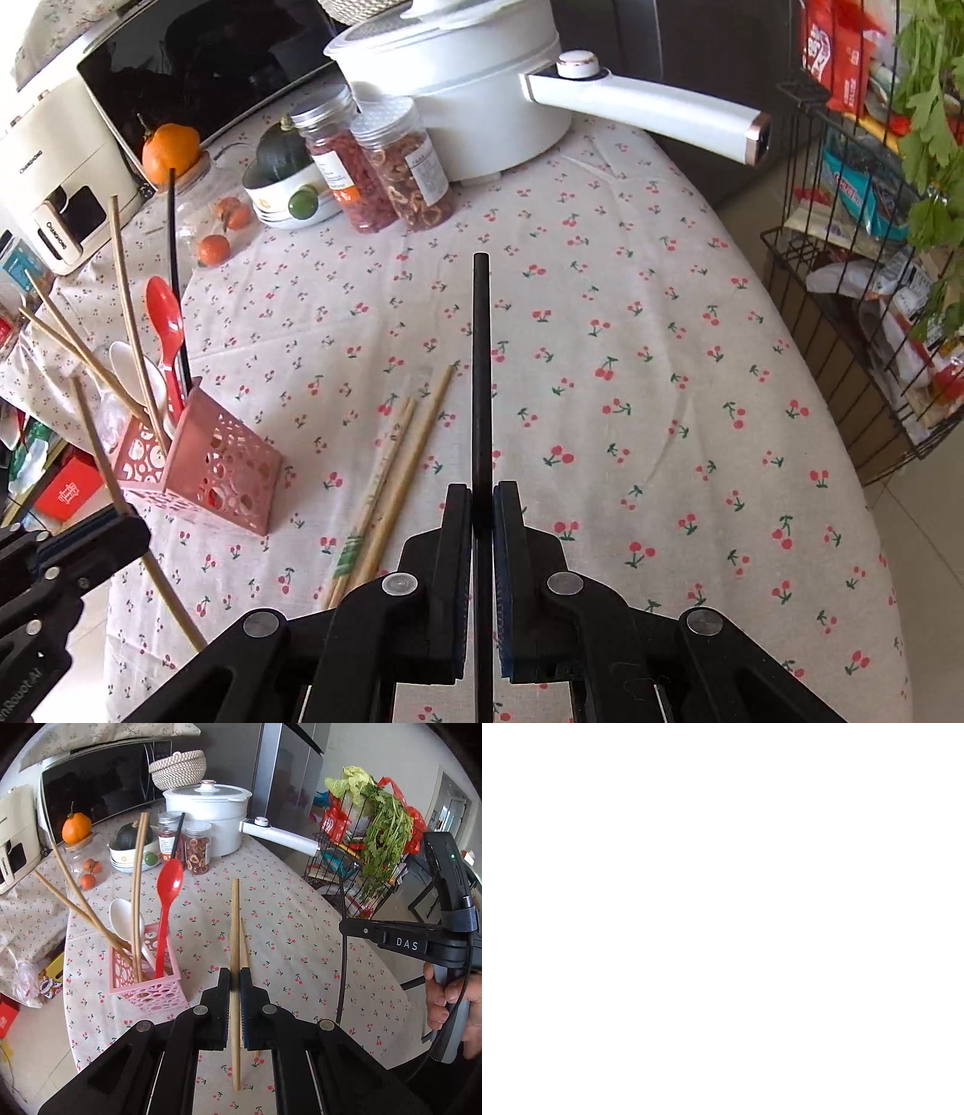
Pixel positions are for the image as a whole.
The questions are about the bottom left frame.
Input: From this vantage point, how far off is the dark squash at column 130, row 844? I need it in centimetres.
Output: 36.5 centimetres or so.
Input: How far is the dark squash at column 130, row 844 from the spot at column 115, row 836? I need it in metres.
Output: My estimate is 0.074 metres.
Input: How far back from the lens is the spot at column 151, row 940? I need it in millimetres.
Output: The depth is 214 millimetres.
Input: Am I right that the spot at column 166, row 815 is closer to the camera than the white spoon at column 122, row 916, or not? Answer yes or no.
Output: no
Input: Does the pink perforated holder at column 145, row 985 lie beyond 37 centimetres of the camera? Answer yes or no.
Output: no
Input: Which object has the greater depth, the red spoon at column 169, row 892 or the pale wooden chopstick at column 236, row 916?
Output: the red spoon
